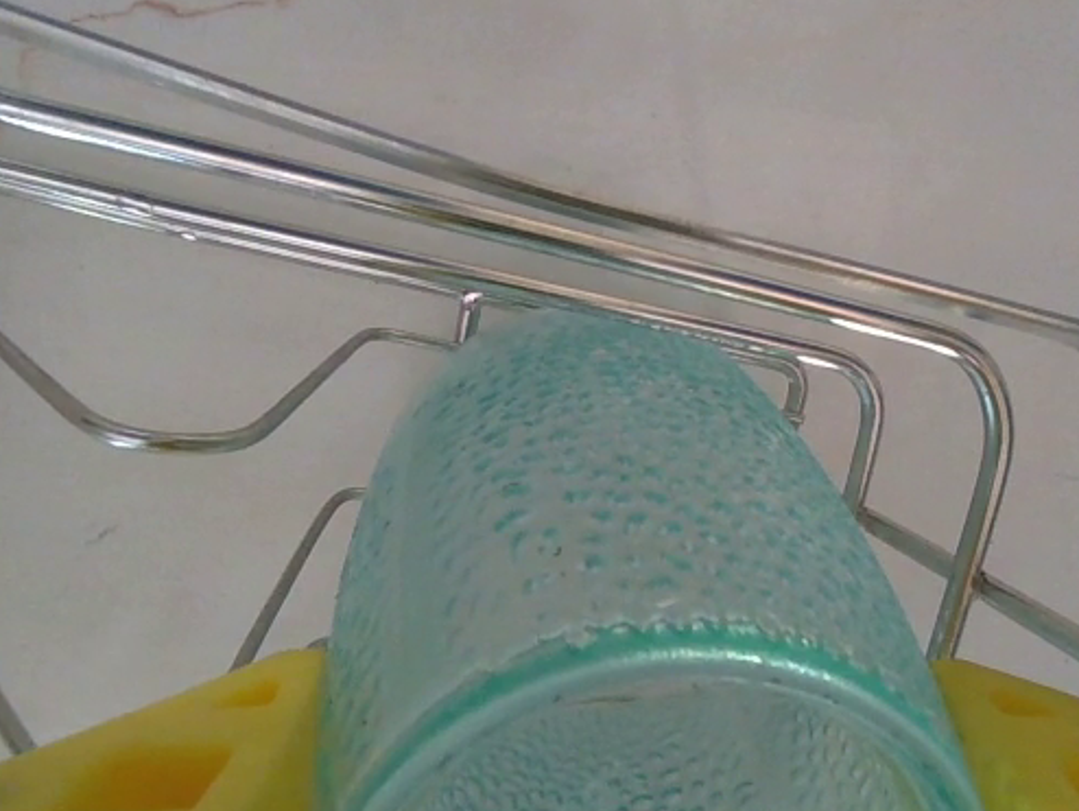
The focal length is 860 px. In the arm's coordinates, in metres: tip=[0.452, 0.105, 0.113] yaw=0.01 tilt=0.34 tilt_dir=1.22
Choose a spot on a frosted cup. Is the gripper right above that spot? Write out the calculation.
Frosted cup: pixel (627, 683)
Spot straight below the gripper: (639, 704)
Offset right in the picture ≈ -0.004 m
Offset up in the picture ≈ 0.013 m
Picture right, in the arm's axes = (cos(yaw), sin(yaw)) = (cos(0.01), sin(0.01)) = (1.000, 0.010)
Picture up, in the arm's axes = (-sin(yaw), cos(yaw)) = (-0.010, 1.000)
Move = offset right · picture right + offset up · picture up = -0.004 · (1.000, 0.010) + 0.013 · (-0.010, 1.000) = (-0.004, 0.013) m
Goal = tip + move = (0.452, 0.105) + (-0.004, 0.013) = (0.448, 0.118) m
Distance to move = √((-0.004)² + 0.013²) = 0.014 m
Lined up (within 0.02 m)? 0.014 < 0.02, so yes
